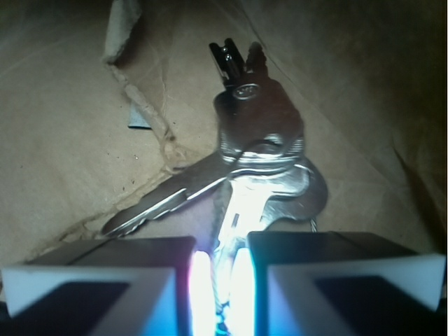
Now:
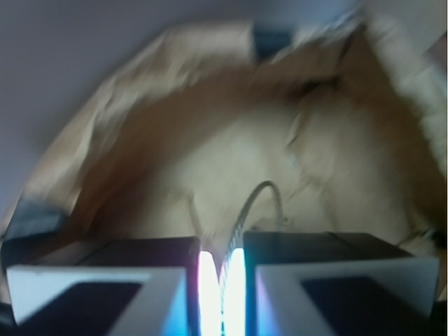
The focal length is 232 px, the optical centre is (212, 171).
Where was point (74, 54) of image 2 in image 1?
out of view
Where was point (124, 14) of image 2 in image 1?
out of view
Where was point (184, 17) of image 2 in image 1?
out of view
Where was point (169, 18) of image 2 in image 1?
out of view
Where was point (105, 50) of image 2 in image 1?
out of view
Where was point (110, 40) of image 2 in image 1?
out of view
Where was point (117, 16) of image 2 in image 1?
out of view
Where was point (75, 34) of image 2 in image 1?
out of view
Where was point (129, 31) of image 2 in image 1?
out of view
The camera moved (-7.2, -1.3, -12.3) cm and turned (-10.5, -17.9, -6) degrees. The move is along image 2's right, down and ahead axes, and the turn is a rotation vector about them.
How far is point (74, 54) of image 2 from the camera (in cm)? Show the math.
Match in image 1: out of view, so can't triangulate
Depth ≈ 18.2 cm
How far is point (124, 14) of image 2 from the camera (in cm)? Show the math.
Match in image 1: out of view, so can't triangulate
Depth ≈ 18.3 cm
